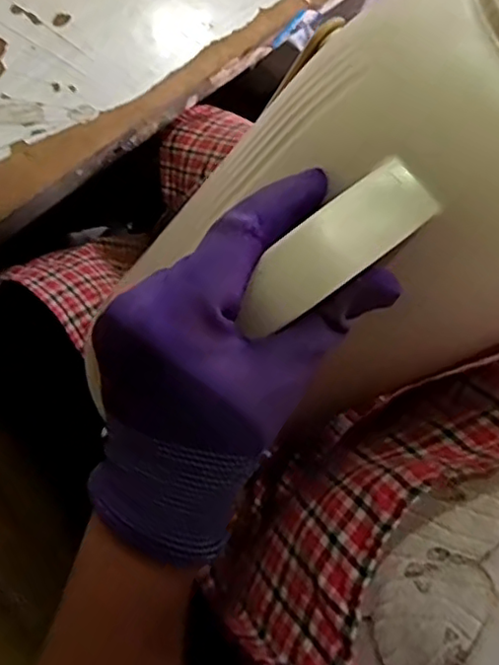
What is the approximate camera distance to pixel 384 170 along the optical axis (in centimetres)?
21.6

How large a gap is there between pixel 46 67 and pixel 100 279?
6.89 inches

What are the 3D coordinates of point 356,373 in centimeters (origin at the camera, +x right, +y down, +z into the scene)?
(5.3, 1.9, 33.7)

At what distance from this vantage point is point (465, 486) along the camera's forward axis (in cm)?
26.8

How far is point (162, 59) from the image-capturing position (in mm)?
463

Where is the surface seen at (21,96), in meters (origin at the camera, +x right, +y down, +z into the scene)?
(-0.178, -0.184, 0.441)

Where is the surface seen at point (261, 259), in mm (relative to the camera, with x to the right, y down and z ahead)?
(3, -27, 219)

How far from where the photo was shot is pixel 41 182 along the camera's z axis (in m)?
0.449

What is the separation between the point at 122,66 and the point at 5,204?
0.144 m

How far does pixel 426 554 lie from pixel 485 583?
0.029 meters

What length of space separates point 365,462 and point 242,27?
357mm

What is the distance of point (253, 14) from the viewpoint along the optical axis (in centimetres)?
47.8

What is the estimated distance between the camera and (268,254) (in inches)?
8.63

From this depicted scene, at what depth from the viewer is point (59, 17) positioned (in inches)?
17.79

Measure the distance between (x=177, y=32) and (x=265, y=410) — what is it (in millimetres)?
370

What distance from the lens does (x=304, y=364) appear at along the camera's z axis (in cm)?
22.8

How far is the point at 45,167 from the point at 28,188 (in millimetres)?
22

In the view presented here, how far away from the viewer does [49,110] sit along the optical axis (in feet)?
1.455
